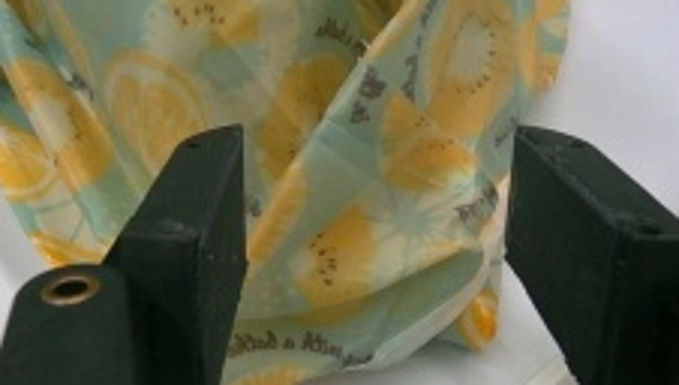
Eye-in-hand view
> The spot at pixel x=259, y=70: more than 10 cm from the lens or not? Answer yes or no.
yes
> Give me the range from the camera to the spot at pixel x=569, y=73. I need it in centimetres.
The depth is 26.3 cm.
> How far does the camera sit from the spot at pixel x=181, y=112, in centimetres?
Its depth is about 17.1 cm.
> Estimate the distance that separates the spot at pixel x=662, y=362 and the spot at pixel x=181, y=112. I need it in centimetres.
Roughly 13.0 cm.
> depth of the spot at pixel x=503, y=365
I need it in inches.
7.4 in or so.
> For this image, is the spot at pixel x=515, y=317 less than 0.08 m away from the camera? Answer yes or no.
no
